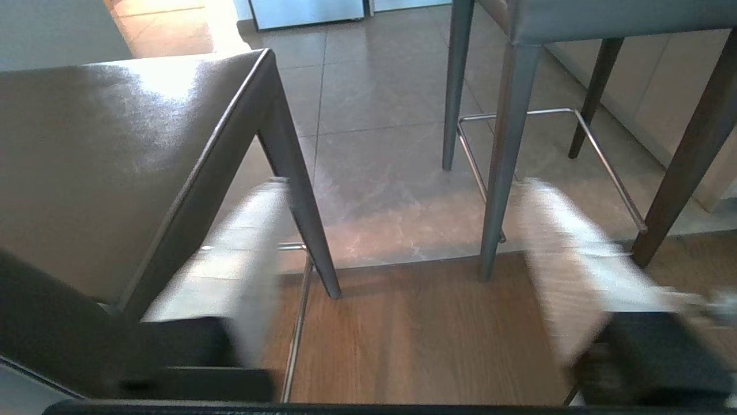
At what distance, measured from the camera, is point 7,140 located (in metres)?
0.343

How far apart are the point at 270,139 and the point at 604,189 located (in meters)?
0.984

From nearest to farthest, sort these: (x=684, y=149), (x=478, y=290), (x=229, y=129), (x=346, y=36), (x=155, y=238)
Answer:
(x=155, y=238)
(x=229, y=129)
(x=684, y=149)
(x=478, y=290)
(x=346, y=36)

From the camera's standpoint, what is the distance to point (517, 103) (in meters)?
0.583

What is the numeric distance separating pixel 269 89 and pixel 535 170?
941mm

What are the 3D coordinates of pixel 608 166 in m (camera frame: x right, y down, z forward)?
(0.588, -0.109, 0.926)

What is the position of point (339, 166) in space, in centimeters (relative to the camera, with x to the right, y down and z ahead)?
(-10.7, -14.5, 125.1)

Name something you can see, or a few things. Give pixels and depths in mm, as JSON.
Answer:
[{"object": "wooden floor", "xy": [426, 334], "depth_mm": 810}]

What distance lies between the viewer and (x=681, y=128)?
0.953 meters

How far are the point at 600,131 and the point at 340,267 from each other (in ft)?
3.268

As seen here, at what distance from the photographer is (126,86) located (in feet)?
1.344

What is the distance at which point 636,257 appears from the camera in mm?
854

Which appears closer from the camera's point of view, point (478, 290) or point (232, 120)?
point (232, 120)

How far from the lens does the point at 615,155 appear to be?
117.1cm

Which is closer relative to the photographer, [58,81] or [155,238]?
[155,238]

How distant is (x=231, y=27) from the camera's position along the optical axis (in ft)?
7.694

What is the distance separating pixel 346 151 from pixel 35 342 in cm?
118.3

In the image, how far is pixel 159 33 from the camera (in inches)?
94.71
